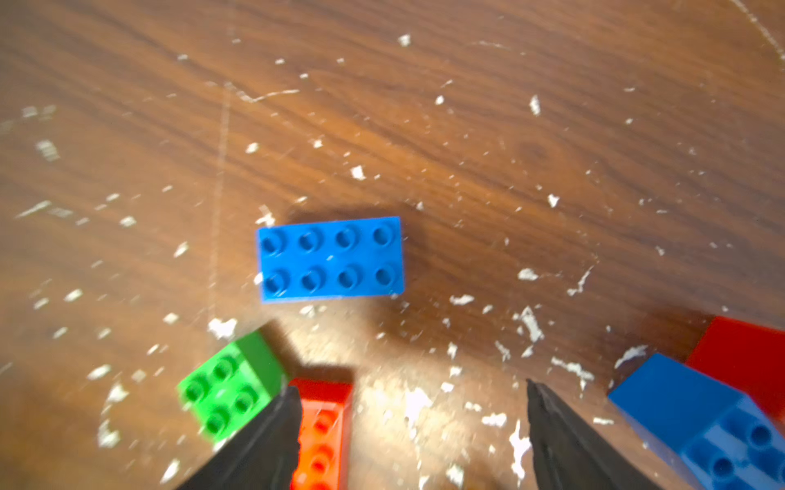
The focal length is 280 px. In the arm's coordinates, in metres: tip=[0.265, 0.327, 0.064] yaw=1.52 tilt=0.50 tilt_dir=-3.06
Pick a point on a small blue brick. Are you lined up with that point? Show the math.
Small blue brick: pixel (339, 259)
Where the gripper would land: (412, 358)
Offset right in the image ~ -0.031 m
Offset up in the image ~ 0.045 m
Image right, in the arm's axes = (cos(yaw), sin(yaw)) = (cos(1.52), sin(1.52)) = (0.051, 0.999)
Image up, in the arm's axes = (-sin(yaw), cos(yaw)) = (-0.999, 0.051)
Move = offset right * image right + offset up * image up = -0.031 * (0.051, 0.999) + 0.045 * (-0.999, 0.051) = (-0.047, -0.029) m
New position = tip + move = (0.265, 0.327) + (-0.047, -0.029) = (0.218, 0.298) m
Distance to move = sqrt((-0.047)**2 + (-0.029)**2) = 0.055 m
Lined up (within 0.02 m)? 0.055 >= 0.02, so no
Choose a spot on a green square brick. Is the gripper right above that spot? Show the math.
Green square brick: pixel (235, 383)
Where the gripper would land: (412, 358)
Offset right in the image ~ -0.079 m
Offset up in the image ~ -0.006 m
Image right, in the arm's axes = (cos(yaw), sin(yaw)) = (cos(1.52), sin(1.52)) = (0.051, 0.999)
Image up, in the arm's axes = (-sin(yaw), cos(yaw)) = (-0.999, 0.051)
Move = offset right * image right + offset up * image up = -0.079 * (0.051, 0.999) + (-0.006) * (-0.999, 0.051) = (0.002, -0.079) m
New position = tip + move = (0.265, 0.327) + (0.002, -0.079) = (0.267, 0.248) m
Distance to move = sqrt(0.002**2 + (-0.079)**2) = 0.079 m
Lined up (within 0.02 m)? 0.079 >= 0.02, so no
